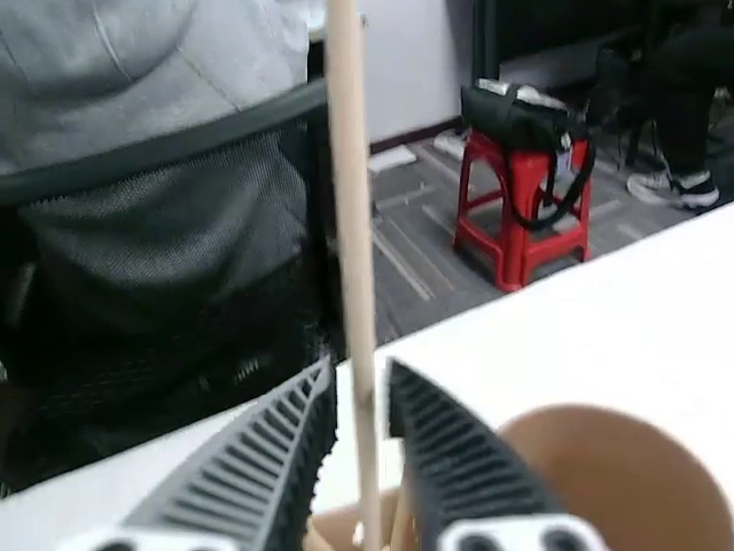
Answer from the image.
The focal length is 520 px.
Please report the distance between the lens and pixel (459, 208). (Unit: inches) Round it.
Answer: I'd say 67 inches.
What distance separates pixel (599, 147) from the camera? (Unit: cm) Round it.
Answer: Approximately 215 centimeters.
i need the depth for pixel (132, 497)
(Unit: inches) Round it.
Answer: It's 15 inches away.
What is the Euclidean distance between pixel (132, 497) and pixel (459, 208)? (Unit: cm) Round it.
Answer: I get 146 centimeters.
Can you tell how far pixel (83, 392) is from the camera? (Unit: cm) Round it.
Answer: Maybe 65 centimeters.
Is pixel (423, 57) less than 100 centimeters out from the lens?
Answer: no
